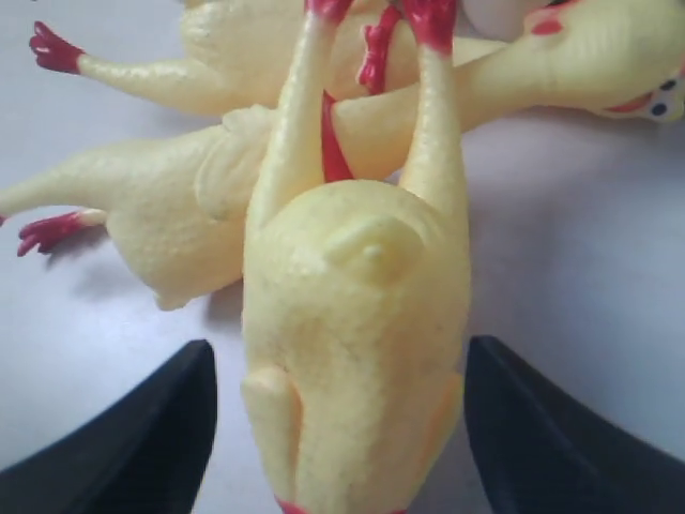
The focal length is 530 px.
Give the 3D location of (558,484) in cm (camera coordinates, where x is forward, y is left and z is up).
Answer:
(7.3, -3.0, -3.4)

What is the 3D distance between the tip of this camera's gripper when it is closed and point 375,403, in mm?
45

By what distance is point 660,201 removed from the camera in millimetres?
243

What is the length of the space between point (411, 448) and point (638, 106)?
17.3 centimetres

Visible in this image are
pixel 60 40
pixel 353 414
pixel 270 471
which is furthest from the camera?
pixel 60 40

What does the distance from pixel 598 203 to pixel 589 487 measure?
212 mm

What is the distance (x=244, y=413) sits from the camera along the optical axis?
257 millimetres

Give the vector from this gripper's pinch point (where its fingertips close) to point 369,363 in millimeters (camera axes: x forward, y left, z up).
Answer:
(35, -9, -6)

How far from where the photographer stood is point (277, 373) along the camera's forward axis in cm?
18.4

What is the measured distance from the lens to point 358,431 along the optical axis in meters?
0.165

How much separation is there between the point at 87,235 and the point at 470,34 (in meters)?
0.269

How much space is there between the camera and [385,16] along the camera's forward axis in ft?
0.877

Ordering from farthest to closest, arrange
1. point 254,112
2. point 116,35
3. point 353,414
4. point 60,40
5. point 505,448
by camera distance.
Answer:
point 116,35 → point 60,40 → point 254,112 → point 353,414 → point 505,448

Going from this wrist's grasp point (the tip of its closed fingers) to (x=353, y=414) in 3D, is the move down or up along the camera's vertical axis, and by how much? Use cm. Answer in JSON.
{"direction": "down", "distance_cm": 2.4}

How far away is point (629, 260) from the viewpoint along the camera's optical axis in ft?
0.772

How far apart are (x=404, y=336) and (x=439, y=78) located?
108 millimetres

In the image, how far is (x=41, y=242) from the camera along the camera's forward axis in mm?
338

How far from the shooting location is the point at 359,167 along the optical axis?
22.5cm

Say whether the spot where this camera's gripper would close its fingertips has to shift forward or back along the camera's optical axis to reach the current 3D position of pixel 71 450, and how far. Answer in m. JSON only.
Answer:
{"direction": "back", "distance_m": 0.045}

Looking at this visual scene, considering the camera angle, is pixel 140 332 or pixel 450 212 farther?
pixel 140 332

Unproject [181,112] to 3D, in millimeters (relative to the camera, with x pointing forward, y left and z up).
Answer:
(359, 108, 82)

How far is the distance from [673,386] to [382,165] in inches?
5.73

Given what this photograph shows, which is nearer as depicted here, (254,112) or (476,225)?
(254,112)

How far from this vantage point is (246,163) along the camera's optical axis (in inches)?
8.49

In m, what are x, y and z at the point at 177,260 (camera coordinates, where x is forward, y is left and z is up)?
(0.237, 0.073, -0.012)

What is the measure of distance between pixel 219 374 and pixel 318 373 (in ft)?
0.390

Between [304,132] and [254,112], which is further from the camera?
[254,112]
